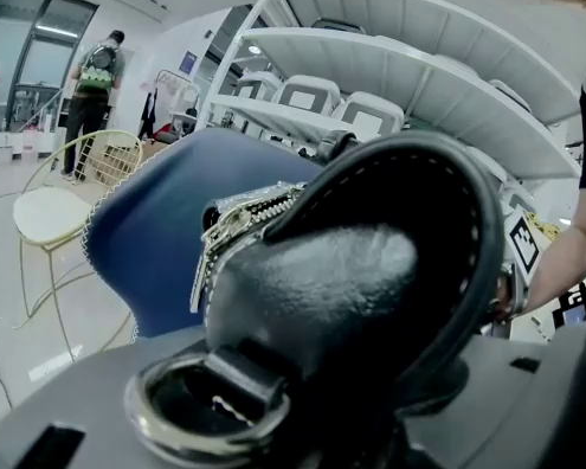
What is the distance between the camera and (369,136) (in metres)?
0.557

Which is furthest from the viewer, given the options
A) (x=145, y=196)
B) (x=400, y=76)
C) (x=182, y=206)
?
(x=400, y=76)

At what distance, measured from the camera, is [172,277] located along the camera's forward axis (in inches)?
9.61

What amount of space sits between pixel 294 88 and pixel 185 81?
147.73 inches

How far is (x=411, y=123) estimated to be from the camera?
664 millimetres

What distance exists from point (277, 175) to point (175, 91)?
424.1 centimetres

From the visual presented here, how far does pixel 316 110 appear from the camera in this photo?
712 millimetres

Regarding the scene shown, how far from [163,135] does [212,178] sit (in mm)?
2806

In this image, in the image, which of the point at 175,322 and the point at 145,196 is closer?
the point at 145,196

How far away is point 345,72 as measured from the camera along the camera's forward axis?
0.787 meters

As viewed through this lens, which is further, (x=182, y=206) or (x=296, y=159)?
(x=296, y=159)

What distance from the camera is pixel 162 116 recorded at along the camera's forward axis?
2.659m

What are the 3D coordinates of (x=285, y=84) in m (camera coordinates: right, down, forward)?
(-0.048, -0.745, 0.734)

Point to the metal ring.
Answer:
(192,409)

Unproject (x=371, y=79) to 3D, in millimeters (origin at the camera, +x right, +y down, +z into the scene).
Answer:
(418, -862, 746)

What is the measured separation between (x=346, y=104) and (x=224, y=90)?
4894mm

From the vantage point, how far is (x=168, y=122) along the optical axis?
9.258 ft

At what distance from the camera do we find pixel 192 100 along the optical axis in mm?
3005
